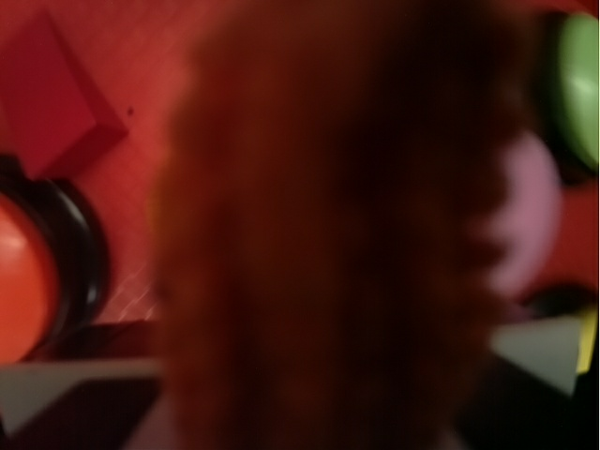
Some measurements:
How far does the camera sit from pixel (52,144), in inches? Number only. 3.8
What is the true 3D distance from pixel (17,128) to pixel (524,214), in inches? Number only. 6.8
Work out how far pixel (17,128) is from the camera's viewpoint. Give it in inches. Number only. 3.8
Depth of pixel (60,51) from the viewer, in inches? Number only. 3.8
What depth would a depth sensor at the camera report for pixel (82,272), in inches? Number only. 4.5
